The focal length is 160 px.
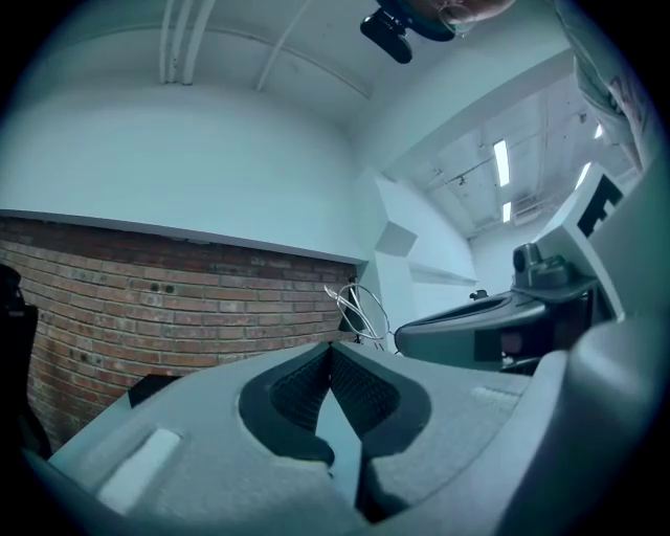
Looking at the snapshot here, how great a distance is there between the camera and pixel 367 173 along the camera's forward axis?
3.624 feet

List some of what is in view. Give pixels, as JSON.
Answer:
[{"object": "glasses", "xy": [358, 311]}]

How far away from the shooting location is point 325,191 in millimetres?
996

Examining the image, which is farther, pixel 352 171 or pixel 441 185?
pixel 441 185

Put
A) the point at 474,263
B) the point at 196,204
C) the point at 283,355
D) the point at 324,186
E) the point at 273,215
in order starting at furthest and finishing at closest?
the point at 474,263 > the point at 324,186 > the point at 273,215 > the point at 196,204 > the point at 283,355

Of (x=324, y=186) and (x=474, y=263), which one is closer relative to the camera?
(x=324, y=186)

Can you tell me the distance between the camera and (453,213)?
3.32m

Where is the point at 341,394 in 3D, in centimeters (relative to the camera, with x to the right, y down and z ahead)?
(0.5, 8.2, 8.6)

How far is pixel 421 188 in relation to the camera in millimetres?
2594

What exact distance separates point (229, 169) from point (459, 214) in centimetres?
475.1

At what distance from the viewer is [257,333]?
653 millimetres

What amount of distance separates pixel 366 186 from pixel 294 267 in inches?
31.09

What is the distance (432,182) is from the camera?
2440mm

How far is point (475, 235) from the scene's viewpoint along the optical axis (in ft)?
14.42

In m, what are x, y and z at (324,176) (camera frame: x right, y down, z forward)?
(-0.073, -0.652, 1.038)

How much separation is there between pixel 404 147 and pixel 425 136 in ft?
0.57

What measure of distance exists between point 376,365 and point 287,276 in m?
0.80

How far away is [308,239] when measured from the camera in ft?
2.65
